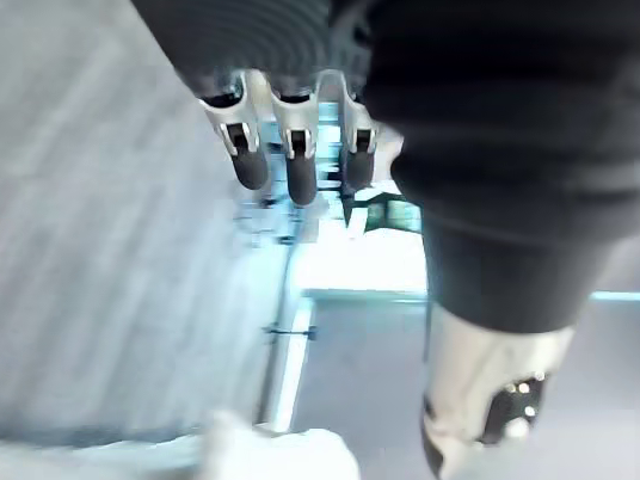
point (424,174) camera range = 6.1 cm
camera proximity point (168,56) vs point (346,148) = Point (168,56)
point (548,248) or point (330,87) farther away = Point (330,87)
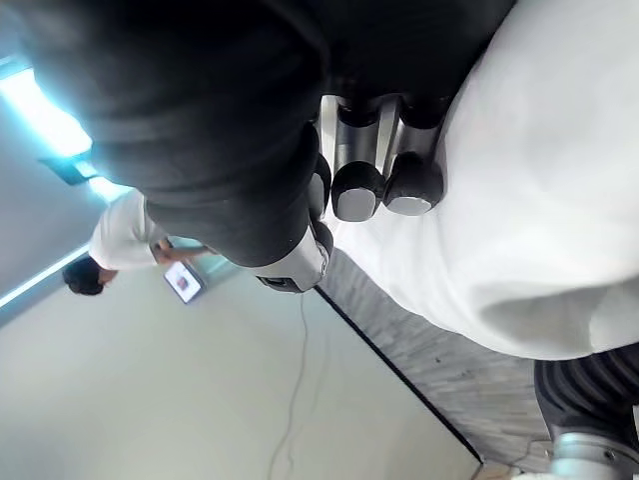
point (316,209) camera range = 10.7 cm
camera proximity point (195,374) vs point (356,42) = Point (356,42)
point (429,251) or point (481,210) farther away = Point (429,251)
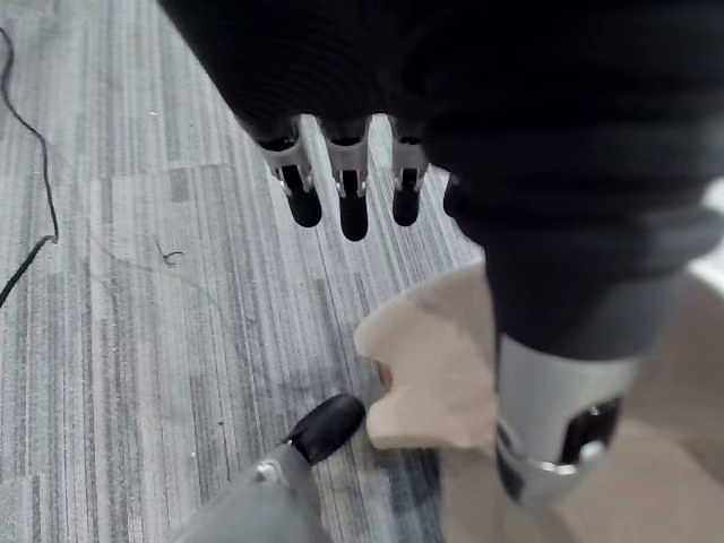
point (291,165) camera range = 13.6 cm
camera proximity point (459,208) vs point (316,318) = Point (459,208)
point (423,253) or point (183,519) farther away = Point (423,253)
